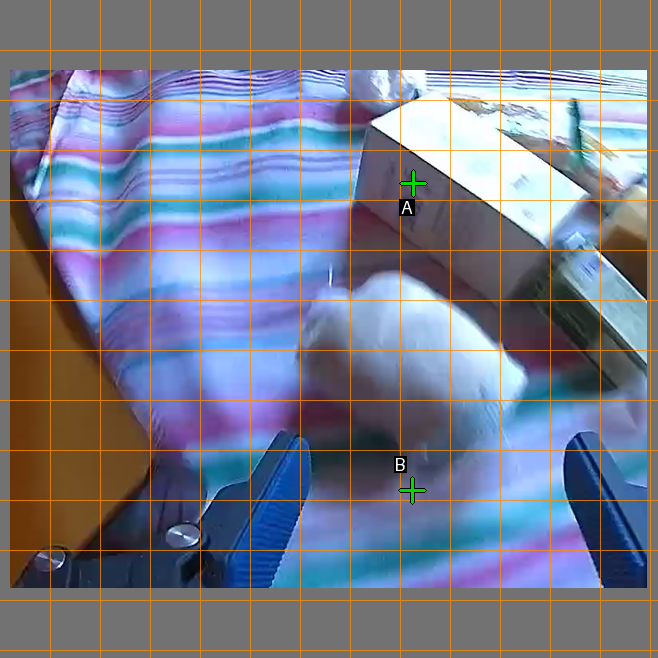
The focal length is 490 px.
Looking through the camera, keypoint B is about 17.6 cm away.
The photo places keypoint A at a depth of 21.2 cm.
